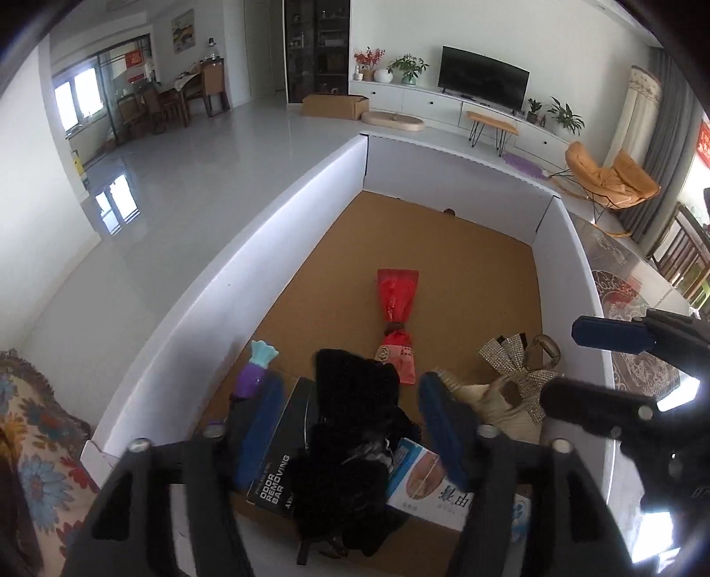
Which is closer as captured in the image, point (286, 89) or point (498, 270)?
point (498, 270)

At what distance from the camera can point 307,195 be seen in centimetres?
24.8

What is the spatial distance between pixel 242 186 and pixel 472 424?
1754 millimetres

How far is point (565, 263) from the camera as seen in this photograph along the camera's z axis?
0.221 metres

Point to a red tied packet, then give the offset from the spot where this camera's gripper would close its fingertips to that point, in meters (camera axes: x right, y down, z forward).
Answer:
[396,310], offset (0.041, -0.032, 0.098)

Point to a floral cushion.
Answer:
(31,444)

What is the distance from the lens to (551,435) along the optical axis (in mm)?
160

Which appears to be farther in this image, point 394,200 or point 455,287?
point 394,200

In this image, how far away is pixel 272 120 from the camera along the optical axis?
227.6 cm

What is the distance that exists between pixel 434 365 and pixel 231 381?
0.173 meters

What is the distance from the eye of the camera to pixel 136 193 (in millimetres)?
1589

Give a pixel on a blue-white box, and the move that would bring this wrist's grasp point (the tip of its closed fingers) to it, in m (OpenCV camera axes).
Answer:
[425, 479], offset (0.042, 0.059, -0.006)

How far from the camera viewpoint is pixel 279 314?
251 mm

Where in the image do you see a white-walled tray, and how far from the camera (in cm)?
[249,248], 19.4 cm

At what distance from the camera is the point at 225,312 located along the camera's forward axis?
188 millimetres

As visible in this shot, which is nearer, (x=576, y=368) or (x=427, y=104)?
(x=576, y=368)

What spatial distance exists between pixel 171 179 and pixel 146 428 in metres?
2.258

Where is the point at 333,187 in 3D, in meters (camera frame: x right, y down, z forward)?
(-0.018, -0.140, 0.296)

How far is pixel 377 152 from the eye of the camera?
1.099 feet

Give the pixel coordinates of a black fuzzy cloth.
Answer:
[355,412]

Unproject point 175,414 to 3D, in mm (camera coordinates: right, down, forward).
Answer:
(-125, 77, 158)

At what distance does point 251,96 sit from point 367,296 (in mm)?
4228
